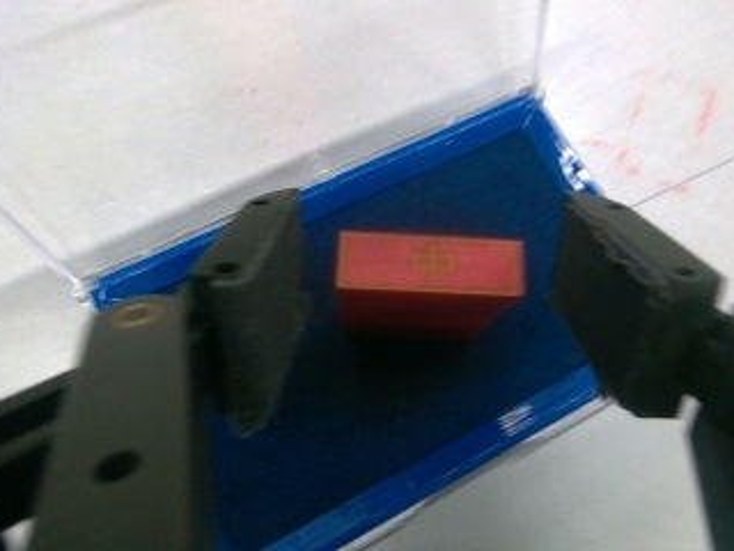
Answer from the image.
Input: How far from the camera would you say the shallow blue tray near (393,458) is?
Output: It's about 0.12 meters away.
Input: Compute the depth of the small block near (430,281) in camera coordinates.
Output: Depth: 0.09 meters.
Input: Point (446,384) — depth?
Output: Around 0.12 meters.
